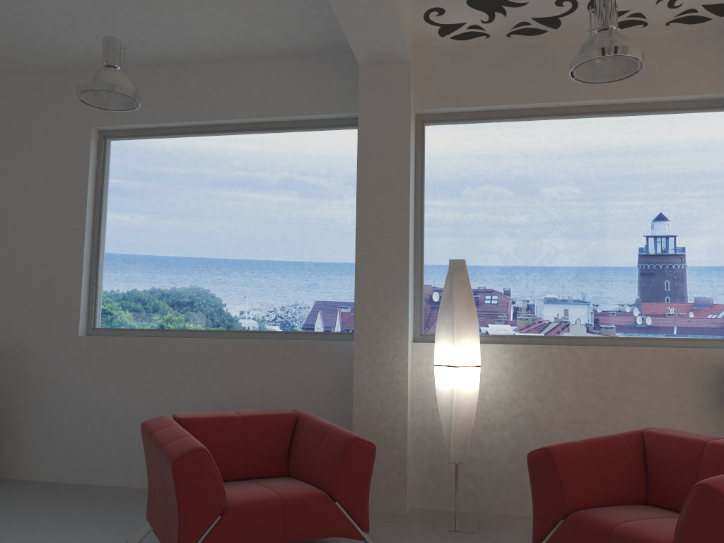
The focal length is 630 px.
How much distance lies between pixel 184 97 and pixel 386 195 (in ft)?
6.60

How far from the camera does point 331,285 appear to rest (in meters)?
5.00

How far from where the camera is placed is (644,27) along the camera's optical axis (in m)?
4.54

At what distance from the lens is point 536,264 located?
471 centimetres

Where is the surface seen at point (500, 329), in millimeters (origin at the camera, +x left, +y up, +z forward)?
(-1044, -433, 4710)

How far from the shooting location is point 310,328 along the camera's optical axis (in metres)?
5.00

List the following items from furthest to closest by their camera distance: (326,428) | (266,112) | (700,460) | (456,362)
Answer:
(266,112)
(456,362)
(326,428)
(700,460)

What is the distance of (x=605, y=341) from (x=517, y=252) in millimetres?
905

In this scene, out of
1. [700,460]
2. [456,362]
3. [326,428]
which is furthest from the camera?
[456,362]

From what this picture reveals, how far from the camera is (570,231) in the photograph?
4.68 m

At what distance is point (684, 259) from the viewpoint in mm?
4509

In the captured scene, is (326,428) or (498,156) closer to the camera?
(326,428)

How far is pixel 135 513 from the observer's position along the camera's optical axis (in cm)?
431

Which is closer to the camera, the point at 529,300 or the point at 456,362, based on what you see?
the point at 456,362

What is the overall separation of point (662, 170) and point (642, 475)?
228 cm

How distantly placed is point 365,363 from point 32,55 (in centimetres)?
374

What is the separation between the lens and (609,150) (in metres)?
4.69

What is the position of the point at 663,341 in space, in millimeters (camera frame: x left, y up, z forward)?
(-2141, -499, 4452)

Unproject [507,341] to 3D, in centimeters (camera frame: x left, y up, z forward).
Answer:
(-108, -52, 466)

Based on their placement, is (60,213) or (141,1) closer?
(141,1)

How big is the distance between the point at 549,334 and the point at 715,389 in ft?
3.73

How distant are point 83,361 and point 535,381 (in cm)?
363

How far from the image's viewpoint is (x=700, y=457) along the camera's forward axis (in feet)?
10.7
